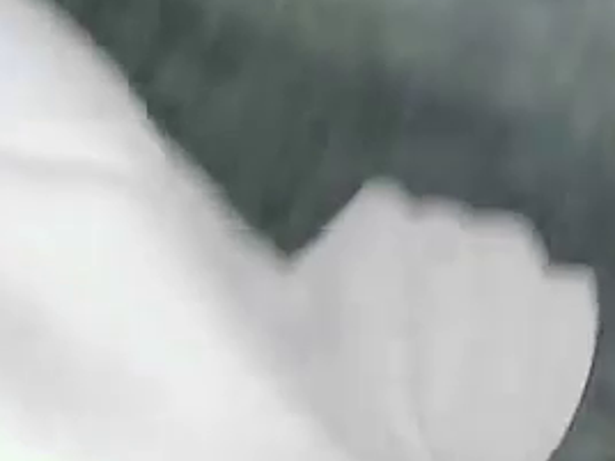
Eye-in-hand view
Please give distance of pixel (551, 56) from pixel (347, 118). Answer in meters. About 0.044 m.
Guess how far pixel (423, 111) is from the lens. Answer in meters. About 0.212 m.
How far away from the viewer does pixel (554, 434) sit? Answer in meters. About 0.199 m.
